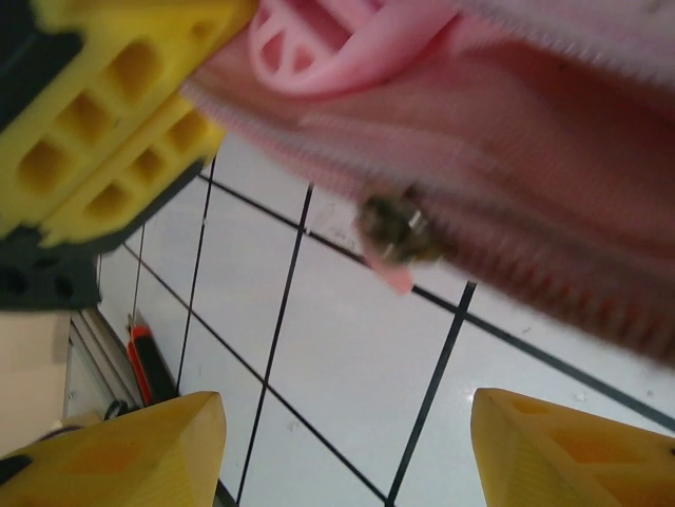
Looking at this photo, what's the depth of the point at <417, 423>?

Around 18.0 cm

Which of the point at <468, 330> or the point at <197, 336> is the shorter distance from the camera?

The point at <468, 330>

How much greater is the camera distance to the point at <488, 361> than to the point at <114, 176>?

Around 7.6 cm

